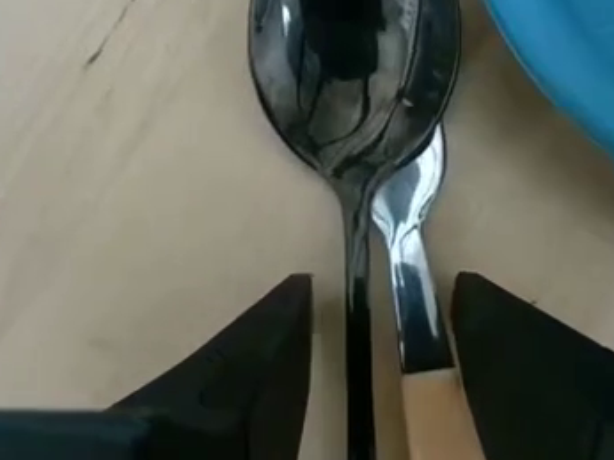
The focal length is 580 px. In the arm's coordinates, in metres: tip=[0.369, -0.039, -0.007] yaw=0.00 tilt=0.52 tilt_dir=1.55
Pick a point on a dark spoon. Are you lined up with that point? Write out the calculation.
Dark spoon: at (357, 39)
Where the gripper would land: (379, 305)
Error right in the image ≈ -0.004 m
Error up in the image ≈ 0.050 m
Image right, in the arm's axes = (cos(yaw), sin(yaw)) = (cos(0.00), sin(0.00)) = (1.000, 0.000)
Image up, in the arm's axes = (-sin(yaw), cos(yaw)) = (0.000, 1.000)
Move = error right × image right + error up × image up = -0.004 × (1.000, 0.000) + 0.050 × (0.000, 1.000) = (-0.004, 0.050) m
New position = tip + move = (0.369, -0.039) + (-0.004, 0.050) = (0.365, 0.011) m
Distance to move = √((-0.004)² + 0.050²) = 0.050 m
Lined up (within 0.02 m)? 0.050 ≥ 0.02, so no
